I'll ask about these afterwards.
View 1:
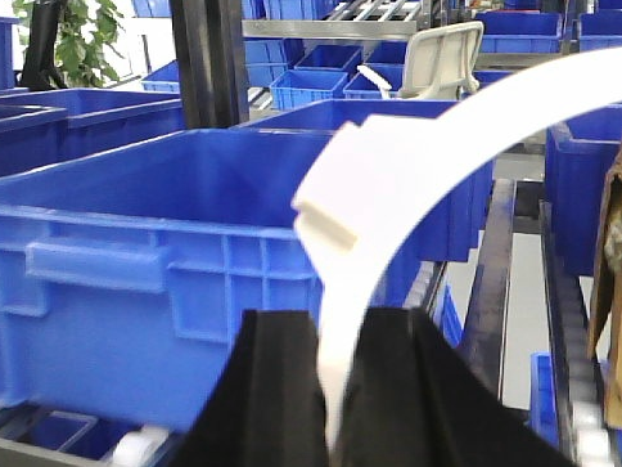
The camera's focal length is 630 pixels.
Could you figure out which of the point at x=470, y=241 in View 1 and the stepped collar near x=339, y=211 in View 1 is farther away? point at x=470, y=241 in View 1
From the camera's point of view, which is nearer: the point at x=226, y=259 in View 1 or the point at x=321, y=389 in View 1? point at x=321, y=389 in View 1
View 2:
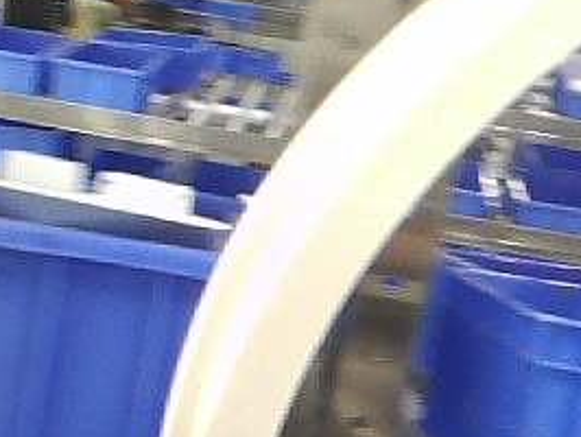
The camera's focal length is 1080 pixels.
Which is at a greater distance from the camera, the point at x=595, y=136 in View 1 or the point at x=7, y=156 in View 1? point at x=595, y=136 in View 1
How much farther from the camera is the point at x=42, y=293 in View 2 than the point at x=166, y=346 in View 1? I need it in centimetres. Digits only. 16.5
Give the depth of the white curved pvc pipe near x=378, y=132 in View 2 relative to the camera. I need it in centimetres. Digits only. 9.3
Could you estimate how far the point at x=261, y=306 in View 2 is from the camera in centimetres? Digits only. 9.6
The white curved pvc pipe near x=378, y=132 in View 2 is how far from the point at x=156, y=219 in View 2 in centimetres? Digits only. 67.1
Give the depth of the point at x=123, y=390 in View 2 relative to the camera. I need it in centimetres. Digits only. 66.3
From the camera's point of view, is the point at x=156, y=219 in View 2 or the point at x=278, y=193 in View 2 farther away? point at x=156, y=219 in View 2
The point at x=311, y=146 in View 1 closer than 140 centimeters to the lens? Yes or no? Yes
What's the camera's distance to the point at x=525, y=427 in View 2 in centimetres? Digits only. 66.7
